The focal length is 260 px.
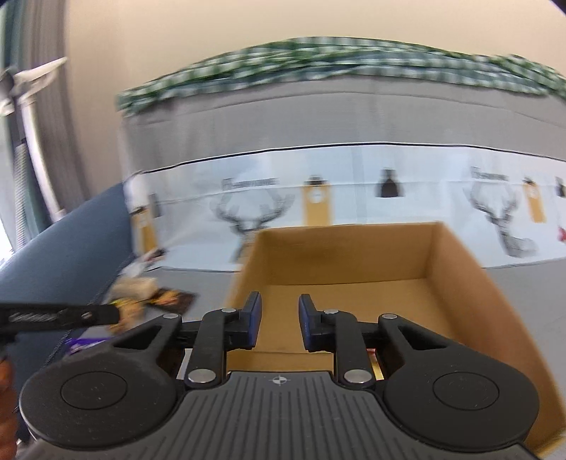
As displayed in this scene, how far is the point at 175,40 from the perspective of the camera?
2.063 ft

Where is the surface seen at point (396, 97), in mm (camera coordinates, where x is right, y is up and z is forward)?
(273, 333, 518)

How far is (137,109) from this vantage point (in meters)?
0.553

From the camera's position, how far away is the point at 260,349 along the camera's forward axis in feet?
1.039

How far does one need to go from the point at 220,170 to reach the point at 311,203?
0.231 metres

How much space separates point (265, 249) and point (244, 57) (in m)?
0.517

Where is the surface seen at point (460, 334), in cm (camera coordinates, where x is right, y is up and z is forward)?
(23.4, -12.5, 26.9)

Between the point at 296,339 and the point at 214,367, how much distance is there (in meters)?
0.285

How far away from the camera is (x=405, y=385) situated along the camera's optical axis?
50mm

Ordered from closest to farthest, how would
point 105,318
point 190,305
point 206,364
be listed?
point 206,364 < point 105,318 < point 190,305

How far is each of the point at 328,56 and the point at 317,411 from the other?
0.657m

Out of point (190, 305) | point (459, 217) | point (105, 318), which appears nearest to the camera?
point (105, 318)

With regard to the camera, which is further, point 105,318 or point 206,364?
point 105,318

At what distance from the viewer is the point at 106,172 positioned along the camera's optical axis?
85.2 centimetres

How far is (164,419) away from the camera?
0.132ft

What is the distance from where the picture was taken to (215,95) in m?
0.562

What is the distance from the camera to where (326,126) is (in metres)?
0.555

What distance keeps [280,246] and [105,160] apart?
34.23 inches

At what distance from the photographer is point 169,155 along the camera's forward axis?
608 mm

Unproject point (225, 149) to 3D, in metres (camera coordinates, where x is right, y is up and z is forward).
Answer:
(-0.131, 0.212, 0.597)

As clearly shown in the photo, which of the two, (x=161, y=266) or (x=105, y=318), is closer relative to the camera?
(x=105, y=318)

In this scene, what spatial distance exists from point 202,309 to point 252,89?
491 mm

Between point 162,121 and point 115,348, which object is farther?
point 162,121
